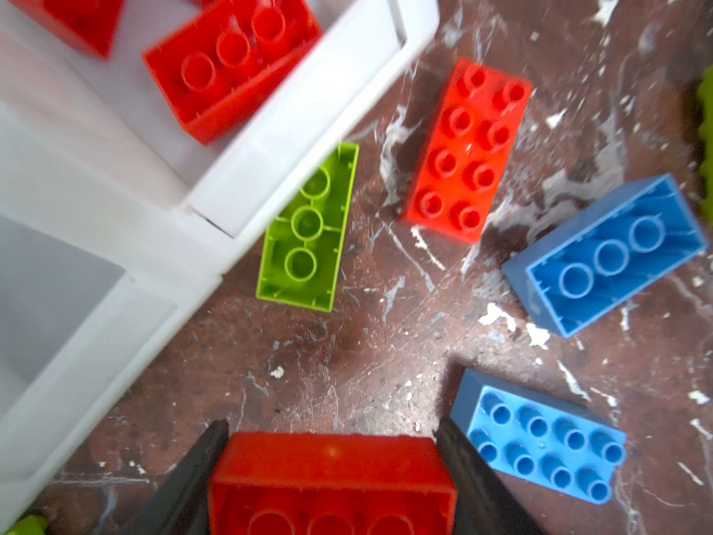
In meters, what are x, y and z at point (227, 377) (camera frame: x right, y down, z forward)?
(-0.065, 0.051, 0.144)

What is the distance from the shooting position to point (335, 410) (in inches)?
5.83

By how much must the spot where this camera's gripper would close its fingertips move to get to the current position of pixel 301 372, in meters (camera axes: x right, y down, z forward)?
(-0.019, -0.002, 0.052)

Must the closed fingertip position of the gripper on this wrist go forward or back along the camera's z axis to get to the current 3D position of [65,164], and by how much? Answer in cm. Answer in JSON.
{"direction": "back", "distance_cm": 2.8}

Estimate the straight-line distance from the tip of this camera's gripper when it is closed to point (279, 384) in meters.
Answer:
0.060

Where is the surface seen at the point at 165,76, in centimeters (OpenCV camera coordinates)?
(-7.4, -6.9, 10.9)

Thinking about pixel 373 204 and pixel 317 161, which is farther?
pixel 373 204

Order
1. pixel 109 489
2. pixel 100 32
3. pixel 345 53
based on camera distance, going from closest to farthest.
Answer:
1. pixel 345 53
2. pixel 100 32
3. pixel 109 489

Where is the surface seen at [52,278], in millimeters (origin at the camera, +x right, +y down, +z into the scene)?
(-147, 5, 133)

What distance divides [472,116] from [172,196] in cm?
11.5

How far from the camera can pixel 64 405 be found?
102 mm

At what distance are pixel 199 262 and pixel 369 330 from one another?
0.268 ft

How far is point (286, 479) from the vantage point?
7.1cm

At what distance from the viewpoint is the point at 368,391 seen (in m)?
0.149

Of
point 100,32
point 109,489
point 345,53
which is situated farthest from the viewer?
point 109,489

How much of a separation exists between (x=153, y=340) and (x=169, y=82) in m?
0.093

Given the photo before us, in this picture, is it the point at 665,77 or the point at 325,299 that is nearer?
the point at 325,299

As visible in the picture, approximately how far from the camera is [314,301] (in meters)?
0.123

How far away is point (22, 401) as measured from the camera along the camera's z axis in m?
0.097

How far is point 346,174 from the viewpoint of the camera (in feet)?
0.408

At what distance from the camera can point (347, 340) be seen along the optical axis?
147 mm

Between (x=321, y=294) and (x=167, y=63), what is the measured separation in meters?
0.102

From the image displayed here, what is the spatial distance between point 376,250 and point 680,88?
15.3 centimetres

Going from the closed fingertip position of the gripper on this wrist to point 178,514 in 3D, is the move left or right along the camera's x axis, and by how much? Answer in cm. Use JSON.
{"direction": "left", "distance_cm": 2.9}

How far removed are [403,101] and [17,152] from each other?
13.5 centimetres

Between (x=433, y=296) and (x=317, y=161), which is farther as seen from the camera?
(x=433, y=296)

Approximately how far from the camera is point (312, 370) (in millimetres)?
146
